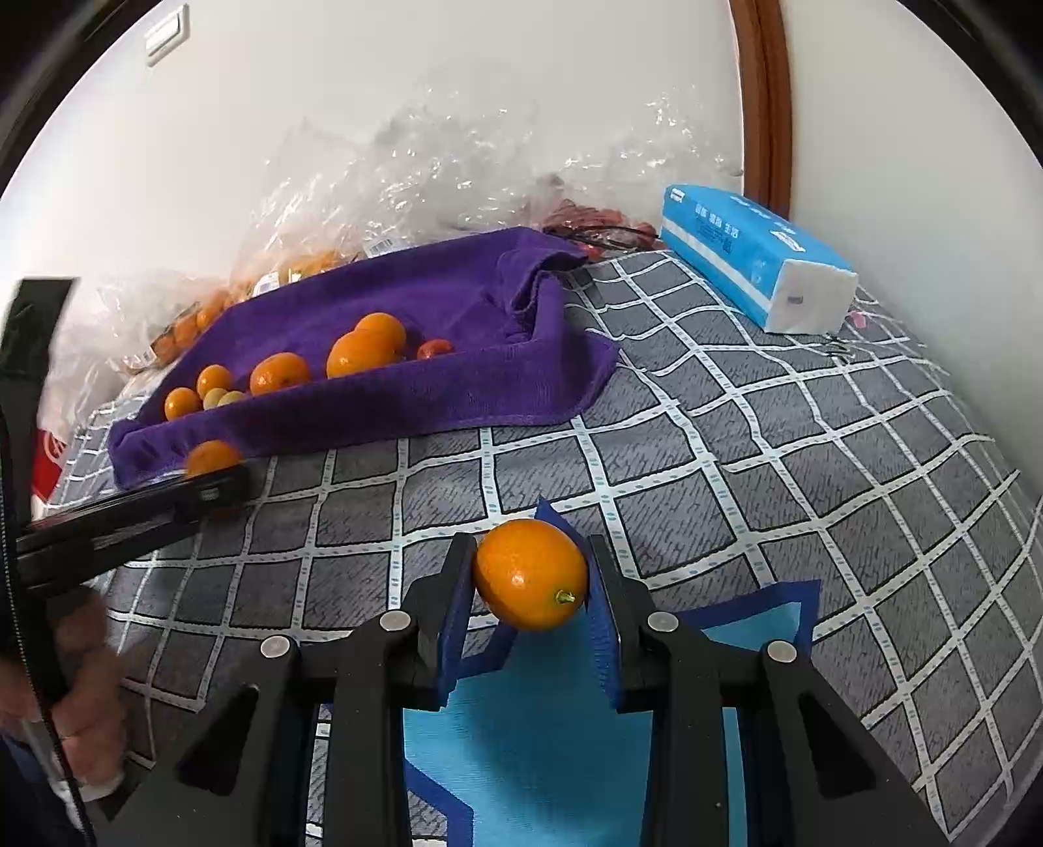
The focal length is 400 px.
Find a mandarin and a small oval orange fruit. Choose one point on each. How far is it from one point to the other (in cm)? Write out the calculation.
Mandarin: at (212, 456), depth ≈ 15.7 cm
Small oval orange fruit: at (532, 574), depth ≈ 9.7 cm
Gap across the image ≈ 16.2 cm
Depth gap = 15.7 − 9.7 = 6.0 cm
Distance = √(gap across the image² + depth gap²) = √(16.2² + 6.0²) = 17.3 cm
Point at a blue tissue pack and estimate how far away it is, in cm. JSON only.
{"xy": [749, 260], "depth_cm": 20.7}
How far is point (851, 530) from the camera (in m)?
0.12
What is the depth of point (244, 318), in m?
0.32
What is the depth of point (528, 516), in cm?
15.2
